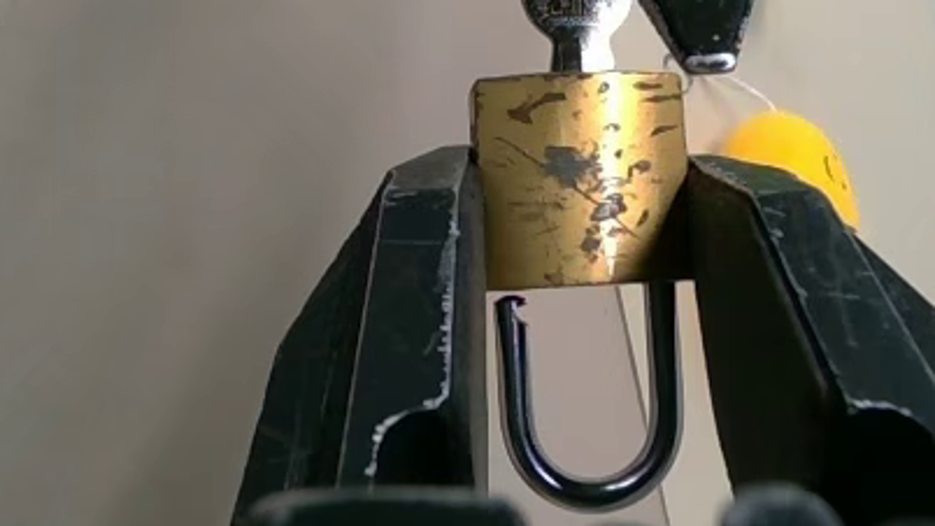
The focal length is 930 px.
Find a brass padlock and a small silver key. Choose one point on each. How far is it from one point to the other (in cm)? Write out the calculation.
Brass padlock: pixel (580, 143), depth ≈ 10.2 cm
Small silver key: pixel (580, 22), depth ≈ 10.8 cm
Difference across the image ≈ 1.4 cm
Depth difference = 10.8 - 10.2 = 0.6 cm
Straight-line distance = √(difference across the image² + depth difference²) = √(1.4² + 0.6²) = 1.5 cm
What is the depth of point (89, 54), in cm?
17.7
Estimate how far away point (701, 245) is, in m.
0.10
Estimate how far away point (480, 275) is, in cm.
9.0
